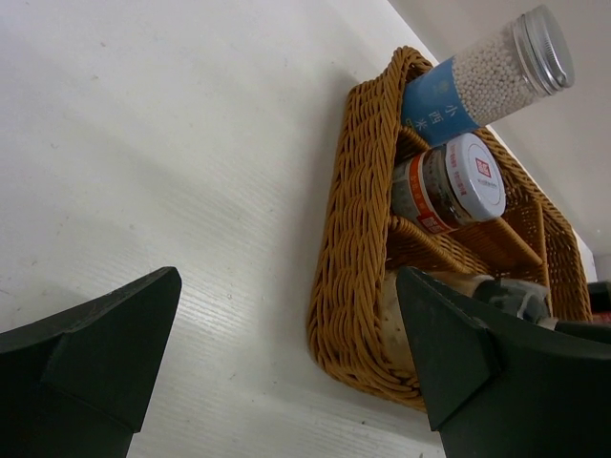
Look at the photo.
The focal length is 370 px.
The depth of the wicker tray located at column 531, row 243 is 17 in.
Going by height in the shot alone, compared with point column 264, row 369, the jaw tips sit higher.
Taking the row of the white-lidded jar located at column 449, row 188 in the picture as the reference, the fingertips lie below it.
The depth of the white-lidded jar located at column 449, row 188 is 10 in.
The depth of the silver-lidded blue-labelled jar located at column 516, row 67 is 10 in.
